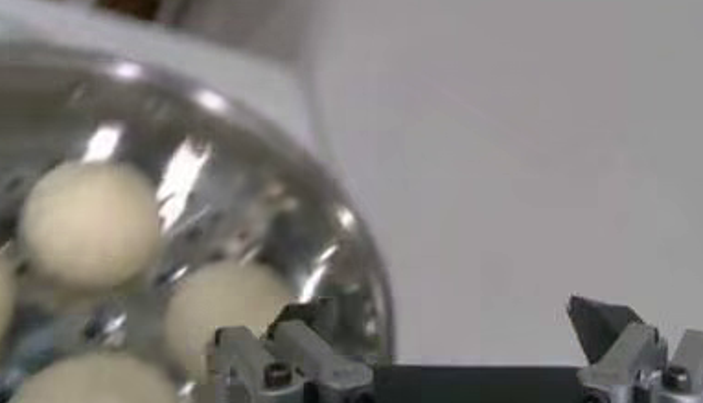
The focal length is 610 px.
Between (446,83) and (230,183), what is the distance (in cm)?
28.1

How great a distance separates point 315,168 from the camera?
415 mm

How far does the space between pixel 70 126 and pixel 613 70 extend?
376mm

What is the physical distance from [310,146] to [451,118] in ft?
0.708

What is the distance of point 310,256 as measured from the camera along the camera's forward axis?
1.364ft

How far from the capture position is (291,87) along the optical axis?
2.736 feet

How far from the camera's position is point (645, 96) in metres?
0.405

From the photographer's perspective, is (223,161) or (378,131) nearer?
(223,161)

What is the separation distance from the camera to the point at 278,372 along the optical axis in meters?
0.154

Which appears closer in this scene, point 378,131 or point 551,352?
point 551,352

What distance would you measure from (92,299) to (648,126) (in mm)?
368

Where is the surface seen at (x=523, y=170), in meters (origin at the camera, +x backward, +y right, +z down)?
(-0.504, 0.146, -0.027)

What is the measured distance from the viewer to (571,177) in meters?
0.456

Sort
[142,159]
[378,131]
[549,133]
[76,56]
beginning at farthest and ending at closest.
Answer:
[378,131]
[549,133]
[142,159]
[76,56]

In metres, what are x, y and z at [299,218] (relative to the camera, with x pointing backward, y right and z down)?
(-0.426, -0.034, 0.011)

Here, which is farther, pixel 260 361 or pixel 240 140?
pixel 240 140

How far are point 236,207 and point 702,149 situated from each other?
1.021 feet

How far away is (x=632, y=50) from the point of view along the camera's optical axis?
0.419 metres

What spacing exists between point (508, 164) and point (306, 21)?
0.588m

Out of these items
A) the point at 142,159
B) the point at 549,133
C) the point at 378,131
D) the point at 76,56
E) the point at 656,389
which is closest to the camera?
the point at 656,389

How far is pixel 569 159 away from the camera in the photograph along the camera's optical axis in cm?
45.9

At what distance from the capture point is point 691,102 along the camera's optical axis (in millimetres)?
372

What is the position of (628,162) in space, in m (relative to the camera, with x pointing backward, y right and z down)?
(-0.410, 0.196, -0.027)
